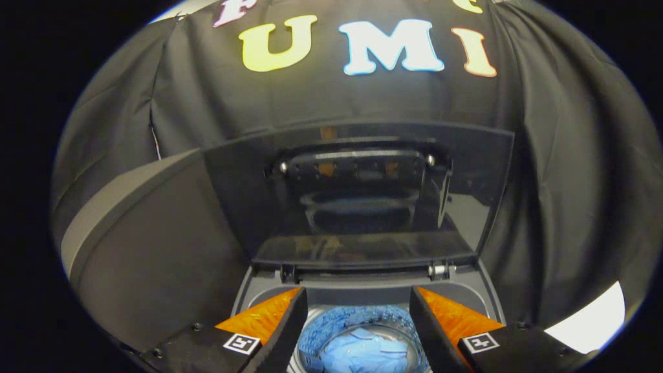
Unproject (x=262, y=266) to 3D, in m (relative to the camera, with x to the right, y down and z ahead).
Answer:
(-0.116, 0.142, 0.307)

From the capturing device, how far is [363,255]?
0.28 m

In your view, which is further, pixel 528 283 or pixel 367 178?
pixel 528 283

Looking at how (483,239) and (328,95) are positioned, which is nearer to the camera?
(483,239)

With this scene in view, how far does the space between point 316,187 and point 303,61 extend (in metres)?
0.70

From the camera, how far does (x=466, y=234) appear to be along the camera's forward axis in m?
0.24

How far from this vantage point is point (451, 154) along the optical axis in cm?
18.9

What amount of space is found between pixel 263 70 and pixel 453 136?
0.80 metres

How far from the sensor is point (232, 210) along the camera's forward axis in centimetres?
26.8

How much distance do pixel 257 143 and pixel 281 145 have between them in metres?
0.03

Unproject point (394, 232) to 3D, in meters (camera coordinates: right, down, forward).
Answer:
(0.080, 0.067, 0.255)

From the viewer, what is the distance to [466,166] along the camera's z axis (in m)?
0.19

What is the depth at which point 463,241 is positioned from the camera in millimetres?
248

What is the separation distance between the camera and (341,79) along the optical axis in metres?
0.66

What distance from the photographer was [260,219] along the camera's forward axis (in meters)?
0.27

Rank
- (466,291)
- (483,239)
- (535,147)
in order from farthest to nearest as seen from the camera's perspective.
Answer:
(535,147), (483,239), (466,291)

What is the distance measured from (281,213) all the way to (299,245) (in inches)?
2.55
